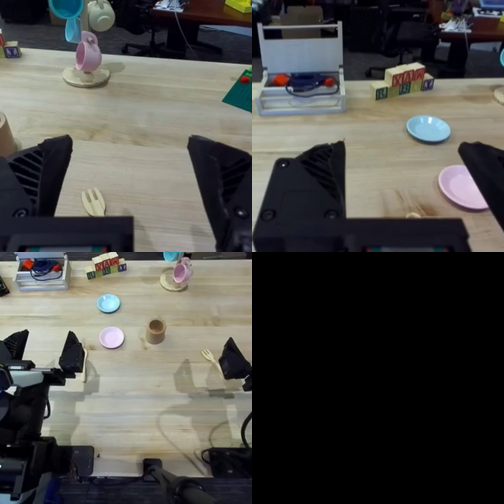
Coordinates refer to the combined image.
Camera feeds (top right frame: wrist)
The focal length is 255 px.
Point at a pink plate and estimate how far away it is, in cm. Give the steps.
Position in the image: (459, 186)
Opposite edges: (446, 166), (471, 209)
Apparent size = sqrt((471 - 446)^2 + (209 - 166)^2) = 50 px
Real size ≈ 7.4 cm
Depth = focal length * real size / apparent size = 255 * 7.4 / 50 = 37.7 cm
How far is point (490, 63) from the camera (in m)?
2.814
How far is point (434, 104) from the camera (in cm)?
56.3
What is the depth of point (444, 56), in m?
2.952
